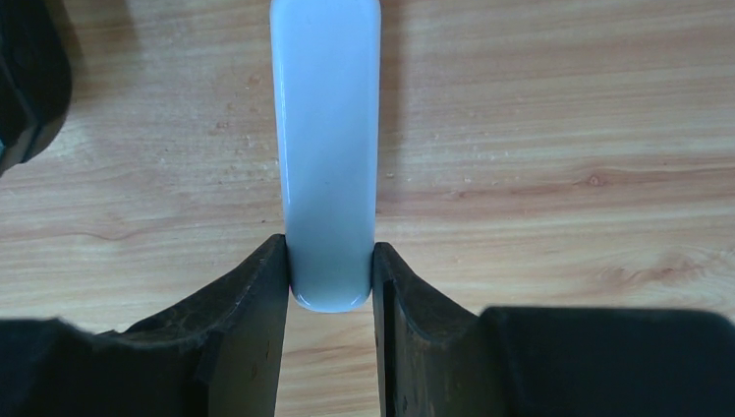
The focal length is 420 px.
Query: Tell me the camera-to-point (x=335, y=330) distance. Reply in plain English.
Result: It's roughly 22 cm from the lens.
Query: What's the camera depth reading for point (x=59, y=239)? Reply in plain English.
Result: I'd estimate 17 cm.
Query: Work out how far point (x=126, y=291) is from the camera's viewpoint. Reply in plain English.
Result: Somewhere near 19 cm.
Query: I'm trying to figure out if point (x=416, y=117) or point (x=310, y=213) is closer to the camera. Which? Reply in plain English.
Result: Point (x=310, y=213), it seems.
